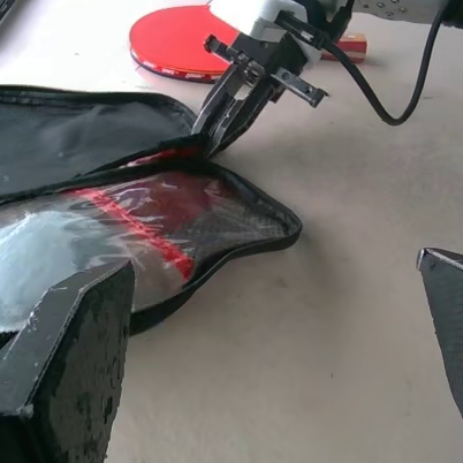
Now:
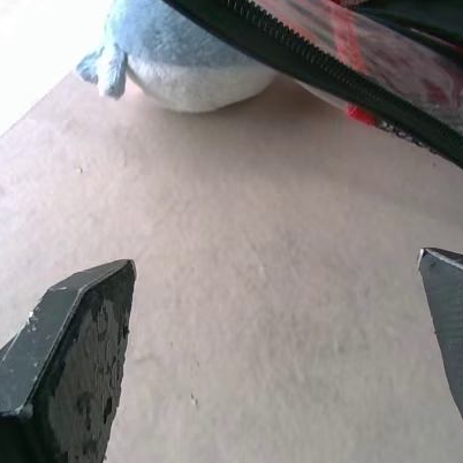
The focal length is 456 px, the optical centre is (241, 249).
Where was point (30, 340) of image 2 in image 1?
on the gripper
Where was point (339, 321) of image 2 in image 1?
out of view
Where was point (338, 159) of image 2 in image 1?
[161, 386]
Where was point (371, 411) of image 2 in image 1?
out of view
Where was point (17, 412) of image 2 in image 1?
on the gripper
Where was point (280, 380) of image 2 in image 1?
out of view
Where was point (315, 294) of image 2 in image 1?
out of view
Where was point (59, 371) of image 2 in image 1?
on the gripper
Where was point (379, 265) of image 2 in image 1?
out of view
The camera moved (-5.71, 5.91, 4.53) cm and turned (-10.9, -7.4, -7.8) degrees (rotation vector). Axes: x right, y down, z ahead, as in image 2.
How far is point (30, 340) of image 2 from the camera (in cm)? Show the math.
Match in image 1: it moves with the camera, so can't triangulate
Depth ≈ 6.5 cm
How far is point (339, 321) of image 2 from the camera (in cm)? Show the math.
Match in image 1: out of view, so can't triangulate
Depth ≈ 15.9 cm
